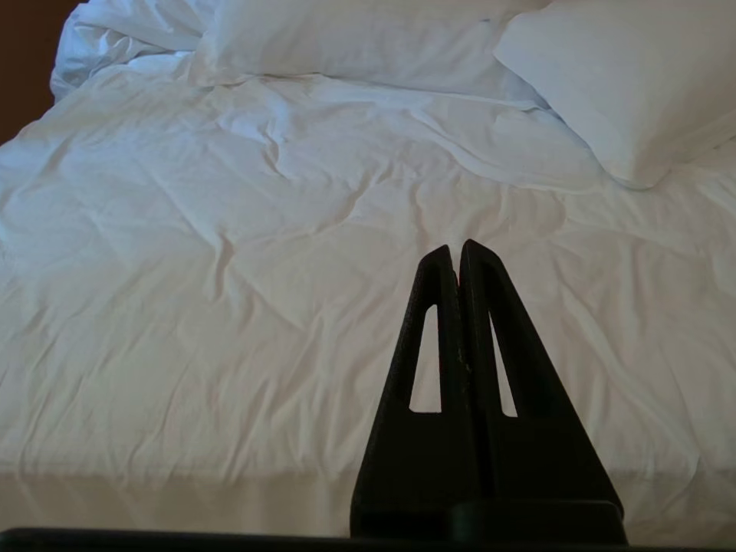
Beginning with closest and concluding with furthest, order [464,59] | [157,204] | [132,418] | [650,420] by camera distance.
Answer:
[650,420] < [132,418] < [157,204] < [464,59]

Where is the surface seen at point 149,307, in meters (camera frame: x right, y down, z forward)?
(-0.251, 0.037, 0.596)

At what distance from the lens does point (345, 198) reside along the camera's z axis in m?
0.74

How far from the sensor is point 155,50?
1243 millimetres

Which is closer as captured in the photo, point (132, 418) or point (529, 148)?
point (132, 418)

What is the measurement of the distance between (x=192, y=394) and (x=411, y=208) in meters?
0.38

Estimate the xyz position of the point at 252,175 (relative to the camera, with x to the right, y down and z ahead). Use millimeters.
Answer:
(-180, -160, 809)

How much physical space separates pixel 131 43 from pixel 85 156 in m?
0.50

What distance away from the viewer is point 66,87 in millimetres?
1352

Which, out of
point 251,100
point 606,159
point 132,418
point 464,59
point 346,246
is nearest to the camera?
point 132,418

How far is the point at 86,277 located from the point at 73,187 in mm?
242

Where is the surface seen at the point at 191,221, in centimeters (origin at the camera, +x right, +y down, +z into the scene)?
(-24.5, -7.6, 72.0)

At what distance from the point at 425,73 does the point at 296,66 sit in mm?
286

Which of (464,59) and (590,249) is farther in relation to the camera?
(464,59)

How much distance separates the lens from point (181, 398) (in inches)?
19.99

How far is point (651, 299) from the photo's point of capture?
0.53 m

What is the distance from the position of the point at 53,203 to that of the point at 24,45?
1574mm

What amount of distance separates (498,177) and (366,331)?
36.4 cm

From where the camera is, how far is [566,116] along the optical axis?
796mm

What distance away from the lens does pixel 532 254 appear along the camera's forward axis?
0.61m

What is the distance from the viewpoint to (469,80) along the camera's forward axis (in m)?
0.95

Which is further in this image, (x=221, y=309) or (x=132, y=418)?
(x=221, y=309)

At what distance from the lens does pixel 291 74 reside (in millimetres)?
1089
